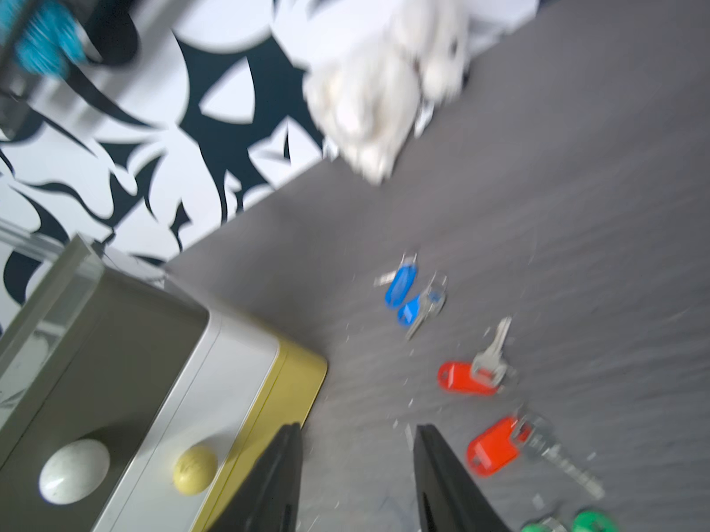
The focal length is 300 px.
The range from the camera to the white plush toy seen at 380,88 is 35.2 centimetres.
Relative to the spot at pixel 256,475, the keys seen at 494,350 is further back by 16.4 centimetres.
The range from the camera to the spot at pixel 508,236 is 26.9 centimetres.
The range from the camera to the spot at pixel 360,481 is 25.7 centimetres.
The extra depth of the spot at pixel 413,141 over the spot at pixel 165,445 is 20.0 centimetres.
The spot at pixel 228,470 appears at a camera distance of 24.3 centimetres.
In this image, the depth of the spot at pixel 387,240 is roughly 35.8 centimetres.
